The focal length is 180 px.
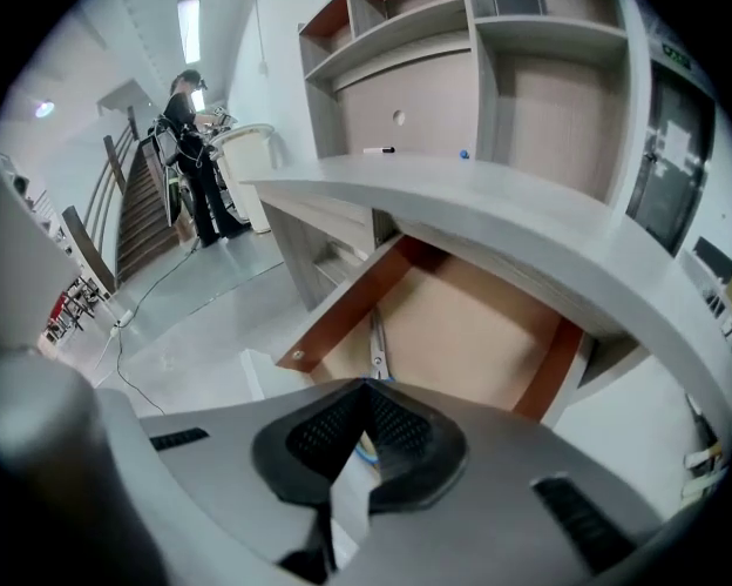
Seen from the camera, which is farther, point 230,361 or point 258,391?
point 230,361

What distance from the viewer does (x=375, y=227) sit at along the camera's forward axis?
0.509 feet

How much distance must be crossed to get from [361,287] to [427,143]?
50.8 cm

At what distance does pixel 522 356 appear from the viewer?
0.12m

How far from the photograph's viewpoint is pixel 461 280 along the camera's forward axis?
17.5 cm

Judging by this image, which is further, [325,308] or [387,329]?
[387,329]

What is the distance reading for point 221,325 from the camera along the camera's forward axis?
2.087ft

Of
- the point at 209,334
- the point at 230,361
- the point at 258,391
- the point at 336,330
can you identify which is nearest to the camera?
the point at 258,391

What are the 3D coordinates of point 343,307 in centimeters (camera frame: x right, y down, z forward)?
(-2.1, 1.3, 16.4)

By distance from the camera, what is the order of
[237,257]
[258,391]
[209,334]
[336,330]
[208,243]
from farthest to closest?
[208,243] > [237,257] > [209,334] > [336,330] > [258,391]

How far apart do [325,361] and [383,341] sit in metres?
0.07

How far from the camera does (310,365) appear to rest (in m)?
0.17

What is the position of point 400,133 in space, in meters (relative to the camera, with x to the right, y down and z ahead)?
(0.109, -0.493, 0.437)

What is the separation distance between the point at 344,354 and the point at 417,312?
0.281ft

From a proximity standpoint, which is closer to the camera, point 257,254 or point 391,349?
point 391,349

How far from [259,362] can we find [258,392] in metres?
0.03

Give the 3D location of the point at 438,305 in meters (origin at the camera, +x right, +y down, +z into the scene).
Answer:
(0.072, 0.013, 0.170)

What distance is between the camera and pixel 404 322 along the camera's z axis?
6.87 inches

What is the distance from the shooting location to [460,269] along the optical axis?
0.592 ft

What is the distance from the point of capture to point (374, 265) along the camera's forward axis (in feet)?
0.54

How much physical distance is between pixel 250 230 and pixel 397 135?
1414mm

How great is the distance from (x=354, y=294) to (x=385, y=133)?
24.28 inches

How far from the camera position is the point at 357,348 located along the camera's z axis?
17.6 centimetres
